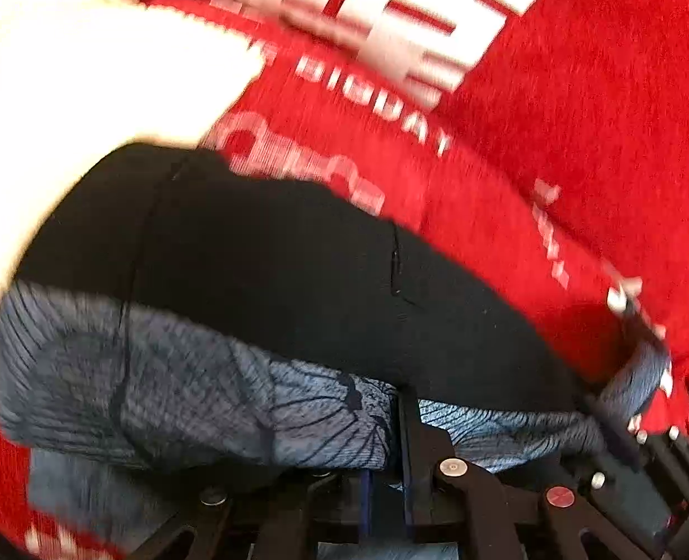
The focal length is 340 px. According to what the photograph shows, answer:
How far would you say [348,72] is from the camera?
0.329m

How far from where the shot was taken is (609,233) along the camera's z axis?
394 mm

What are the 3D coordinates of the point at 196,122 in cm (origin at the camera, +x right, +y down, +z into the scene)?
(-10.7, -11.2, 21.0)

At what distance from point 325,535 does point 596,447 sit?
15.3 cm

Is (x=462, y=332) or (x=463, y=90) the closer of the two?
(x=462, y=332)

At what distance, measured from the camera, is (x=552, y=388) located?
0.509 feet

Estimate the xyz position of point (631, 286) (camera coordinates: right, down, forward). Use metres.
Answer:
(0.496, -0.002, 0.446)

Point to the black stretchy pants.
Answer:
(284, 264)

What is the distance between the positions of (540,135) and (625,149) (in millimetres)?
122

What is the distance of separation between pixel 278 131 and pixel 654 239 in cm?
52.8

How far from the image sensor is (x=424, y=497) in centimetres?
6.6

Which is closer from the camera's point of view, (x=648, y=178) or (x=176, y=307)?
(x=176, y=307)

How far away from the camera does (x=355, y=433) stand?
9.2 cm

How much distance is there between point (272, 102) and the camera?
262 mm

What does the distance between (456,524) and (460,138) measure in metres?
0.433

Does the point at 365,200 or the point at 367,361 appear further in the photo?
the point at 365,200

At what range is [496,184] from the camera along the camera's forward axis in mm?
409

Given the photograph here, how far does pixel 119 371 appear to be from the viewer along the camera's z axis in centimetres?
9.1
